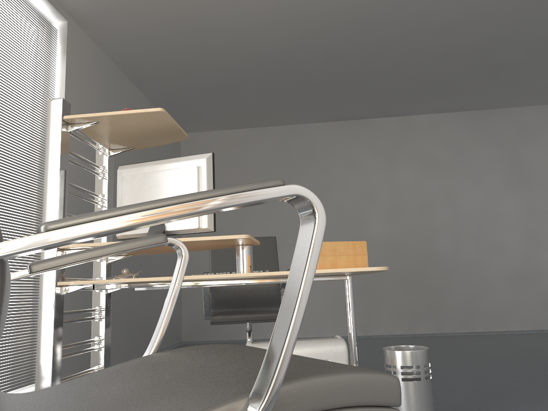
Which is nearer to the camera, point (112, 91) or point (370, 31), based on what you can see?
point (370, 31)

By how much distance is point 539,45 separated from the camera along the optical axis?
15.8 feet

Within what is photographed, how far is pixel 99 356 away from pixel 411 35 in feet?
12.7

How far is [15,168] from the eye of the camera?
10.7 ft

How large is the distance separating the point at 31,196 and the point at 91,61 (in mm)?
1540

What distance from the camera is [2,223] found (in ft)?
10.1

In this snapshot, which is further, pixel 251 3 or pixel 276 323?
pixel 251 3

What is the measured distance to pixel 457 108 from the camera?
647cm

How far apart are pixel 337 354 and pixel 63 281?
121cm

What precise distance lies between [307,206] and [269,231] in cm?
601

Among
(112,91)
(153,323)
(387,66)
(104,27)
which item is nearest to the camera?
(104,27)

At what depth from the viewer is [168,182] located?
2.23 meters

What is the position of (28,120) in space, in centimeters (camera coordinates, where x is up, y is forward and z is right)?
(62, 344, -178)

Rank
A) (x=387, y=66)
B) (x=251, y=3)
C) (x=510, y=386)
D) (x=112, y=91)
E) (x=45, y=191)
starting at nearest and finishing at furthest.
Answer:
(x=45, y=191) → (x=510, y=386) → (x=251, y=3) → (x=112, y=91) → (x=387, y=66)

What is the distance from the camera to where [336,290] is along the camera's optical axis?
6351 millimetres

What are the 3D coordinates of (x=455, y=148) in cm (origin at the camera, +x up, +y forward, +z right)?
(78, 650, 248)

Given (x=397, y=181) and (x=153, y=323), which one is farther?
(x=397, y=181)

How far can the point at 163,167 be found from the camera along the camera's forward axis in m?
2.26

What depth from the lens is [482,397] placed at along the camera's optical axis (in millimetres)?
2738

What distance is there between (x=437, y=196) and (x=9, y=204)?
16.9ft

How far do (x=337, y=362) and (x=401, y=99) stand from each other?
4.71 metres

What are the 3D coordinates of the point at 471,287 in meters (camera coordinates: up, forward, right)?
(-1.06, 6.17, 2.57)

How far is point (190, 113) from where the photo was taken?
20.4 ft
